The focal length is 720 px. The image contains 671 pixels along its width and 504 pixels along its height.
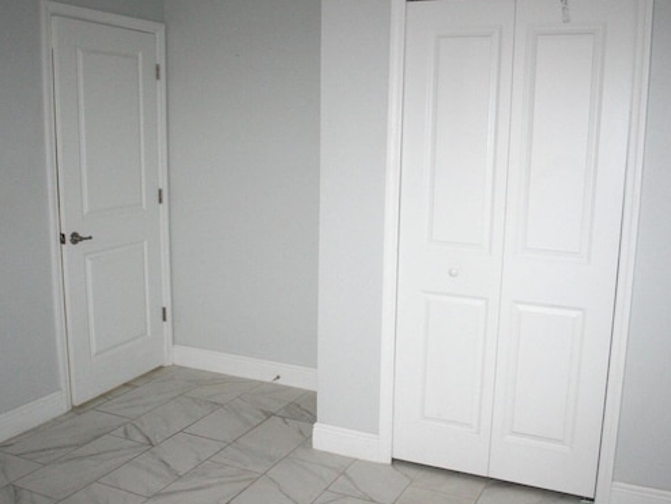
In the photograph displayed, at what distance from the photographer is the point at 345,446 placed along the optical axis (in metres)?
3.31

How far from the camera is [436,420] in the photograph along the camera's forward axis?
314 centimetres

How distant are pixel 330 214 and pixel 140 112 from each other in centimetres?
152

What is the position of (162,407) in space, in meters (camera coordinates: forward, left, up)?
(3.82, 0.92, -0.83)

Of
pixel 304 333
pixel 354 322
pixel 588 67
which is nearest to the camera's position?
pixel 588 67

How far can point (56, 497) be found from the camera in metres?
2.91

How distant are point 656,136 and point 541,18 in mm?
620

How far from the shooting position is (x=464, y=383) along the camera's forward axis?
3.06 m

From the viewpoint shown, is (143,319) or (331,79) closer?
(331,79)

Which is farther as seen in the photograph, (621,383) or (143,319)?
(143,319)

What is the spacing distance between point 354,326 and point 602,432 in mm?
1113

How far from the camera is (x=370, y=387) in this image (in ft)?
10.6

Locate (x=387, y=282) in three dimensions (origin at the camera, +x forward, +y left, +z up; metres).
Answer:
(3.10, -0.22, -0.13)

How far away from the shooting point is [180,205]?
4.32m

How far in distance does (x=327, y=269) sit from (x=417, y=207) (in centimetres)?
51

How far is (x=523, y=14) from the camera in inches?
108

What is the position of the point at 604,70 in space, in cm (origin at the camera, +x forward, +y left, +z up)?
(267, -100, 67)

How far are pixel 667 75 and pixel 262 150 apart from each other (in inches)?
85.7

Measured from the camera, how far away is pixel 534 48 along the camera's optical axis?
2.76 metres

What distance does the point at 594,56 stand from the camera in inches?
106

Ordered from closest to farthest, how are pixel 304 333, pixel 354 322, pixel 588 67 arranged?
1. pixel 588 67
2. pixel 354 322
3. pixel 304 333

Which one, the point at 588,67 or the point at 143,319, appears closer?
the point at 588,67

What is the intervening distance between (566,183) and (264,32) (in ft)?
6.48
